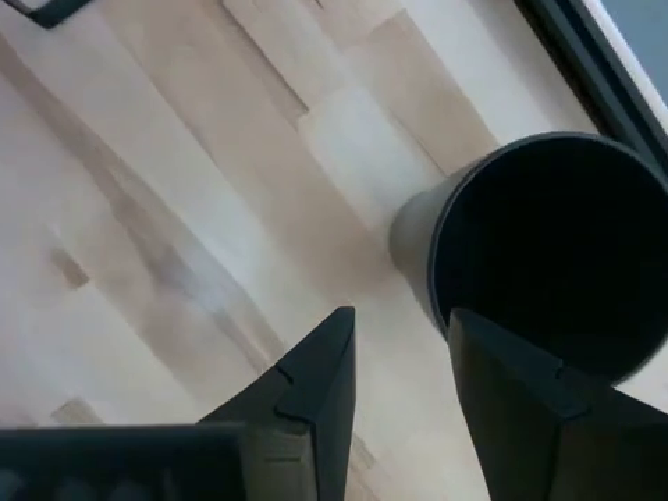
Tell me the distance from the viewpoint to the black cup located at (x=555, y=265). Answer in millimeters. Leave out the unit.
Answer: 188
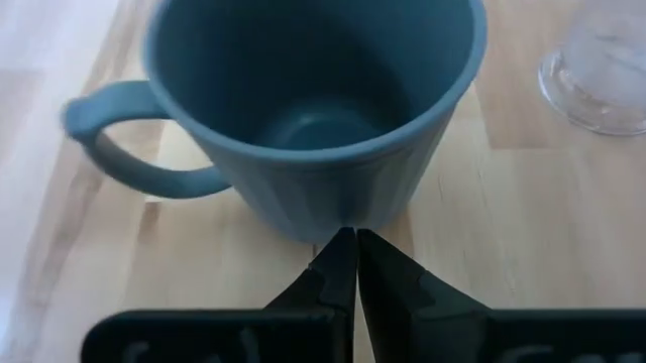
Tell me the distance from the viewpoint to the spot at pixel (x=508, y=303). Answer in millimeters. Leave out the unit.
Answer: 135
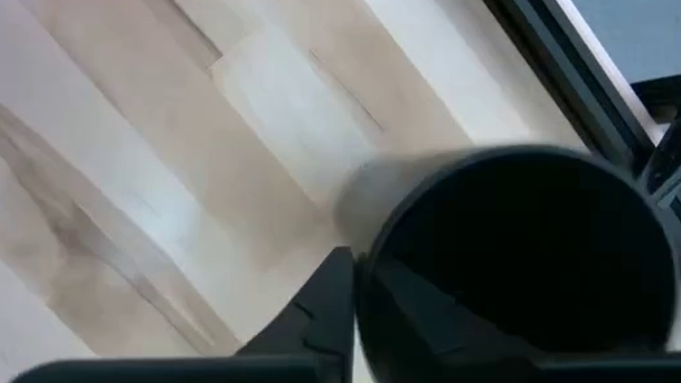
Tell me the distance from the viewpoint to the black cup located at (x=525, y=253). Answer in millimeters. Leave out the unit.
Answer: 139
